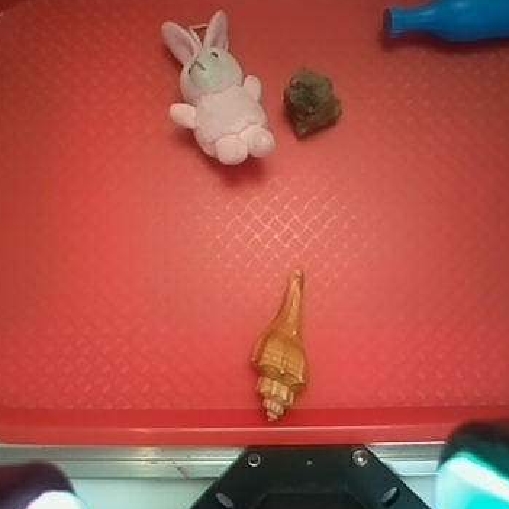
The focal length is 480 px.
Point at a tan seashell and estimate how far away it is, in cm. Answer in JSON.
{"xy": [279, 350], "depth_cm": 26.3}
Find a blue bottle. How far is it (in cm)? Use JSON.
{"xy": [477, 10], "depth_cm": 27.6}
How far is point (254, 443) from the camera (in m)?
0.274
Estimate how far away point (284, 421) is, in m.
0.276
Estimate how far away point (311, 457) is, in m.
0.272
